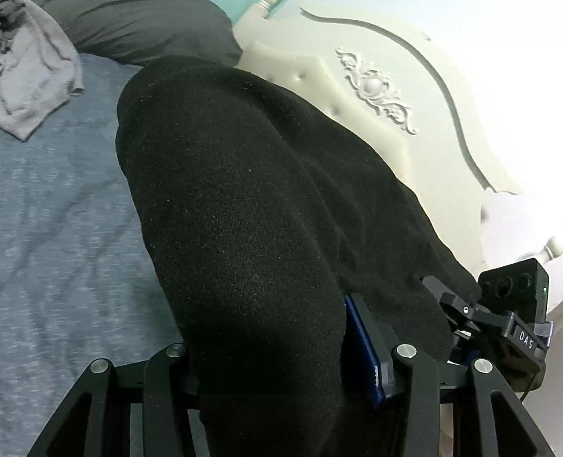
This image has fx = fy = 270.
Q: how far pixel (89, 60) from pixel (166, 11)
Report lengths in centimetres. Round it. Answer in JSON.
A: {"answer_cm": 29}
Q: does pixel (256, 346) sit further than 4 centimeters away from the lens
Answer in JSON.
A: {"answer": true}
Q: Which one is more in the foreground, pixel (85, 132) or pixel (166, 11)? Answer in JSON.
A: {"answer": "pixel (85, 132)"}
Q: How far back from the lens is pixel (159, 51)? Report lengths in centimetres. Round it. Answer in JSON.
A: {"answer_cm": 65}
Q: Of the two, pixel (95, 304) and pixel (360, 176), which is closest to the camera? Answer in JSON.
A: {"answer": "pixel (360, 176)"}
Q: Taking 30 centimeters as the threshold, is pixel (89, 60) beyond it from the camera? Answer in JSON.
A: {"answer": true}
